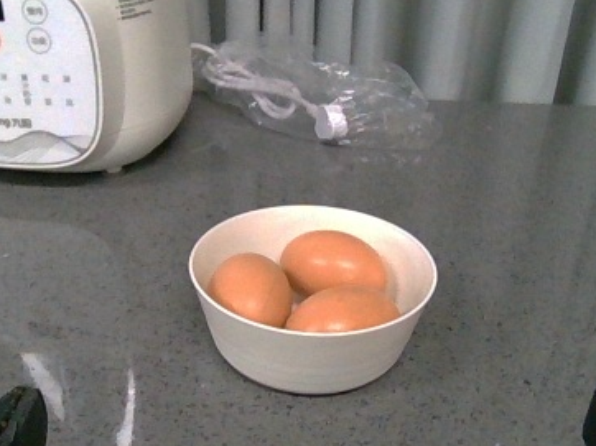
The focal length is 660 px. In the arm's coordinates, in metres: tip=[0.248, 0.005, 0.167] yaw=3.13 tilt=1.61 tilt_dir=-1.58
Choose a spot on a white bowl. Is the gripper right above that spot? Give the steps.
White bowl: at (313, 351)
Spot straight below the gripper: below the picture
Gap right in the picture ≈ 0.016 m
Gap up in the picture ≈ 0.148 m
Picture right, in the arm's axes = (cos(yaw), sin(yaw)) = (cos(3.13), sin(3.13)) = (-1.000, 0.012)
Picture up, in the arm's axes = (-sin(yaw), cos(yaw)) = (-0.012, -1.000)
Move = gap right · picture right + gap up · picture up = 0.016 · (-1.000, 0.012) + 0.148 · (-0.012, -1.000) = (-0.018, -0.148) m
Goal = tip + move = (0.248, 0.005) + (-0.018, -0.148) = (0.230, -0.143) m
Length of the move = √((-0.018)² + (-0.148)²) = 0.149 m
Lined up (within 0.02 m)? 0.149 ≥ 0.02, so no
